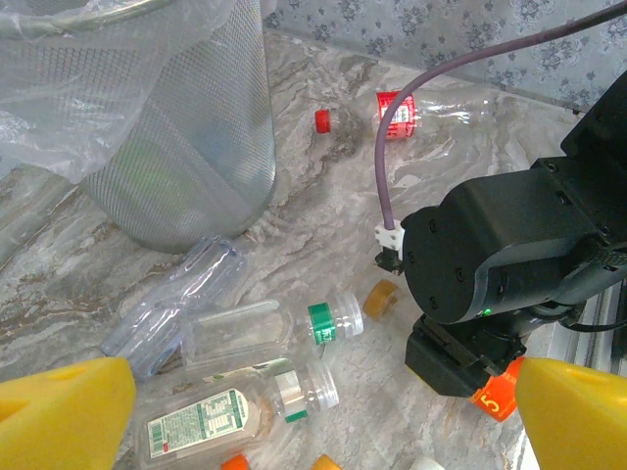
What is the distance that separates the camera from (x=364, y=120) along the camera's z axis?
557 mm

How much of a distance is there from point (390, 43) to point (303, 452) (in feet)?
2.174

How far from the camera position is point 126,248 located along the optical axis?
456 mm

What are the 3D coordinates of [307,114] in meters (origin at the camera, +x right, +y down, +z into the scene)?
(-0.017, -0.181, 0.571)

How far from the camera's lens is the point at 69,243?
46.4 centimetres

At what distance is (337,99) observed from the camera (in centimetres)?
58.7

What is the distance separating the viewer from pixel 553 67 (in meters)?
0.587

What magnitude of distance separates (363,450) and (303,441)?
5.3 centimetres

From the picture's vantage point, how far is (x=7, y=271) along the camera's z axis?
17.54 inches

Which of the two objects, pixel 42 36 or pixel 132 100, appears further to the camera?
pixel 132 100

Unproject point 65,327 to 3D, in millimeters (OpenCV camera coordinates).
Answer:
(-269, 98, 404)

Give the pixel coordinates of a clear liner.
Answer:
(59, 109)

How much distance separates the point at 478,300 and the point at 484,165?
0.383 m

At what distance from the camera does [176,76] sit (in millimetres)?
262

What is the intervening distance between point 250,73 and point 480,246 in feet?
0.828

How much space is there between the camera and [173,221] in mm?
397

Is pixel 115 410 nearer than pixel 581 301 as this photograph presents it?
Yes

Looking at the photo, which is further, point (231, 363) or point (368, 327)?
point (368, 327)
